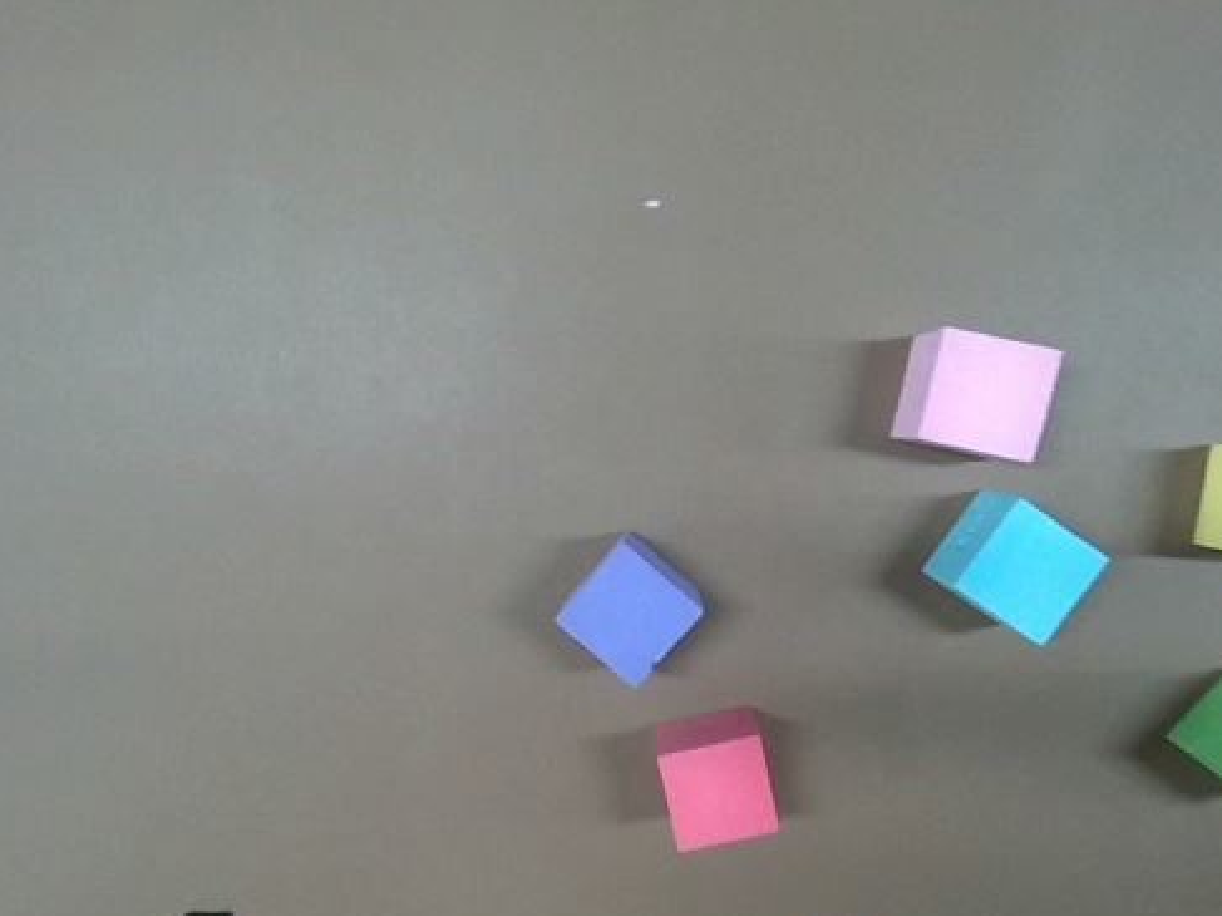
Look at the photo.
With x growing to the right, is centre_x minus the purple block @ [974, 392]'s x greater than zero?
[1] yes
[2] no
2
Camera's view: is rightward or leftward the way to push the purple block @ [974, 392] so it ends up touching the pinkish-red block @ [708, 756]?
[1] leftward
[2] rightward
1
